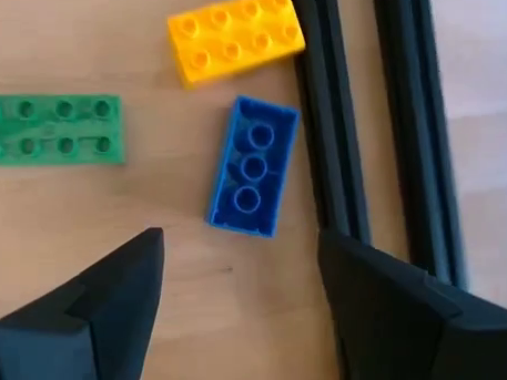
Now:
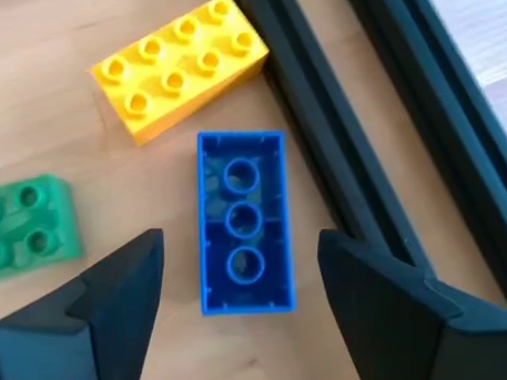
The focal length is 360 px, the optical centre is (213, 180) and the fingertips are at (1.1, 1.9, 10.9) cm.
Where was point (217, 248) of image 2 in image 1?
[230, 183]
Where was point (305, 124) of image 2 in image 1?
[316, 108]
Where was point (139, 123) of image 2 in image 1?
[195, 74]
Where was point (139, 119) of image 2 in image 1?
[195, 70]
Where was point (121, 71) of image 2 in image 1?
[193, 29]
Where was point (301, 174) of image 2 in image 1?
[300, 144]
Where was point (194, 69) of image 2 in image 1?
[248, 43]
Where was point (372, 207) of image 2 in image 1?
[345, 181]
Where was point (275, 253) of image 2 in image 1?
[270, 196]
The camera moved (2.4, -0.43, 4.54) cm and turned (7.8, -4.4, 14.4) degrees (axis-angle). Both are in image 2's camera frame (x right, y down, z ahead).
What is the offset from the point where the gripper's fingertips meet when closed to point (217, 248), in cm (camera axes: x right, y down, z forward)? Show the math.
Same point in image 1: (230, 183)
Lens distortion: small
Corrected for the turn = (230, 183) rotated by (-7.8, 4.4, -14.4) degrees = (264, 224)
Disparity in x = 264 - 217 = 47 px
Pixels from centre = 264 - 213 = 51 px
Depth = (focal length · move right - pixels from centre · move ahead) / disparity = (360 · 2.4 - 51 · 4.54) / 47 = (864 - 231.54) / 47 = 632.46 / 47 = 13.5 cm
Right of the camera = (x - centre x) · depth / focal length = (217 - 213) · 13.5 / 360 = 0.1 cm
Down from the camera = (y - centre y) · depth / focal length = (248 - 180) · 13.5 / 360 = 2.5 cm
From the fingertips = (right, down, depth) - fingertips = (0.1, 2.5, 13.5) - (1.1, 1.9, 10.9) = (-1.0, 0.6, 2.6) cm
Between the fingers? no
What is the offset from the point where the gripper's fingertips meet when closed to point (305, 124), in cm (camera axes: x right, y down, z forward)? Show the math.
Same point in image 1: (316, 108)
Lens distortion: small
Corrected for the turn = (316, 108) rotated by (-7.8, 4.4, -14.4) degrees = (328, 130)
Disparity in x = 328 - 305 = 23 px
Pixels from centre = 328 - 213 = 115 px
Depth = (focal length · move right - pixels from centre · move ahead) / disparity = (360 · 2.4 - 115 · 4.54) / 23 = (864 - 522.1) / 23 = 341.9 / 23 = 14.9 cm
Right of the camera = (x - centre x) · depth / focal length = (305 - 213) · 14.9 / 360 = 3.8 cm
Down from the camera = (y - centre y) · depth / focal length = (124 - 180) · 14.9 / 360 = -2.3 cm
From the fingertips = (right, down, depth) - fingertips = (3.8, -2.3, 14.9) - (1.1, 1.9, 10.9) = (2.7, -4.2, 4.0) cm
Between the fingers? no
